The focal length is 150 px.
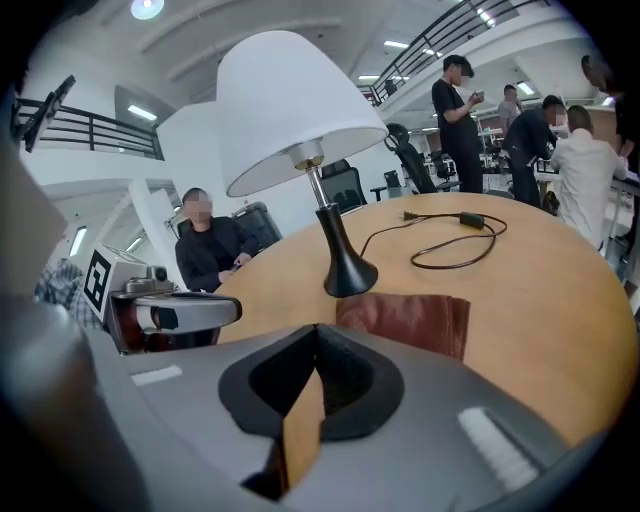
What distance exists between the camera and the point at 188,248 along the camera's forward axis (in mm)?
803

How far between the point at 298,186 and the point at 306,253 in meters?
2.23

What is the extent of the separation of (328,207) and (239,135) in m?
0.14

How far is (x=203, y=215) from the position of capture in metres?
0.84

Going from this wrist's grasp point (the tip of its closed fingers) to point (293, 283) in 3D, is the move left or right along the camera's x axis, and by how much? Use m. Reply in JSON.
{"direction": "left", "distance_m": 0.047}

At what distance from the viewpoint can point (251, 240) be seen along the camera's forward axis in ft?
3.67

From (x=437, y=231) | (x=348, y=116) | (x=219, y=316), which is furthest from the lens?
(x=437, y=231)

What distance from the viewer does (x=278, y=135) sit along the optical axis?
8.8 centimetres

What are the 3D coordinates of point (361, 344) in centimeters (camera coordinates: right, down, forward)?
(2.4, 5.0, 7.3)

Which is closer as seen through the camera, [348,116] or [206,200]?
[348,116]

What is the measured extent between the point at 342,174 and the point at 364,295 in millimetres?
1740

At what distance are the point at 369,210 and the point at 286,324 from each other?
1.925ft

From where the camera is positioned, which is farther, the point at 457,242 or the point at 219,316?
the point at 457,242

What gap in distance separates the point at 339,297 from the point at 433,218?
0.33m

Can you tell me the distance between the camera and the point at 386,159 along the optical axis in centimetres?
382.2

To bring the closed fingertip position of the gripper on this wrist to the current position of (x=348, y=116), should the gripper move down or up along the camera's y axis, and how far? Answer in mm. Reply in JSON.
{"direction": "up", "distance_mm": 154}

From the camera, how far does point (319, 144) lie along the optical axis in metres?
0.18

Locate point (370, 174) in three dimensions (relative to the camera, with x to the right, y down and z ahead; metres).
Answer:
(1.045, -1.555, 2.731)

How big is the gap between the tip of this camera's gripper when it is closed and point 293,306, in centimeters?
15.5

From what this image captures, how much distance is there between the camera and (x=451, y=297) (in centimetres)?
12.7

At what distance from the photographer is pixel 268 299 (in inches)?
11.76

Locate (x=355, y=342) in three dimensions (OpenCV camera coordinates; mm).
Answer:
(21, 50, 76)

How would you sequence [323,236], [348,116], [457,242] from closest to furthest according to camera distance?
[348,116], [457,242], [323,236]

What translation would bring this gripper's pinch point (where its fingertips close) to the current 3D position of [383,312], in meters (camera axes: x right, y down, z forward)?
(0.079, 0.013, 0.046)

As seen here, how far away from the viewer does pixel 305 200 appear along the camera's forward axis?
247.4 centimetres

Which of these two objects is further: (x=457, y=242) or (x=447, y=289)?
(x=457, y=242)

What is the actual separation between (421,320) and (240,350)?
0.16 m
